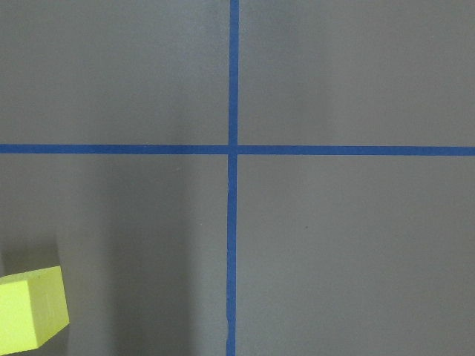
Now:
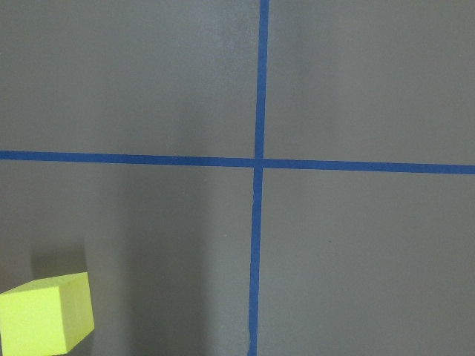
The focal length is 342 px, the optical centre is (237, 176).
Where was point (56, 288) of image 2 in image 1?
[25, 282]
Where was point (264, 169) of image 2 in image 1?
[238, 156]
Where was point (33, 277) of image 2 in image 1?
[4, 271]
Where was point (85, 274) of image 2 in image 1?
[58, 267]
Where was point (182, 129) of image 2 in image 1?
[154, 117]
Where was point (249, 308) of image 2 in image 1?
[227, 297]
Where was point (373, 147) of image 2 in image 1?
[349, 131]
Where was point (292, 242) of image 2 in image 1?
[268, 229]
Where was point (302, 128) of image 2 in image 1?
[276, 113]
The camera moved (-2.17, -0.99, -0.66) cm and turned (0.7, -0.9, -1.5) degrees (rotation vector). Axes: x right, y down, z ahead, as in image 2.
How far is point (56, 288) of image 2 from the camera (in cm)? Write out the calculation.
Same point in image 1: (25, 282)
Lens distortion: small
With the camera's turn undone = (25, 282) rotated by (-0.7, 0.9, 1.5) degrees = (29, 280)
Disparity in x = 29 - 56 = -27 px
Pixels from centre = 29 - 237 = -208 px
Depth = (focal length × move right - pixels from centre × move ahead) / disparity = (342 × (-2.17) - (-208) × (-0.66)) / (-27) = (-742.14 - 137.28) / (-27) = -879.42 / (-27) = 32.6 cm
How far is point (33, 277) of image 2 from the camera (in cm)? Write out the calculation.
Same point in image 1: (4, 271)
Lens distortion: small
With the camera's turn undone = (4, 271) rotated by (-0.7, 0.9, 1.5) degrees = (9, 268)
Disparity in x = 9 - 33 = -24 px
Pixels from centre = 9 - 237 = -228 px
Depth = (focal length × move right - pixels from centre × move ahead) / disparity = (342 × (-2.17) - (-228) × (-0.66)) / (-24) = (-742.14 - 150.48) / (-24) = -892.62 / (-24) = 37.2 cm
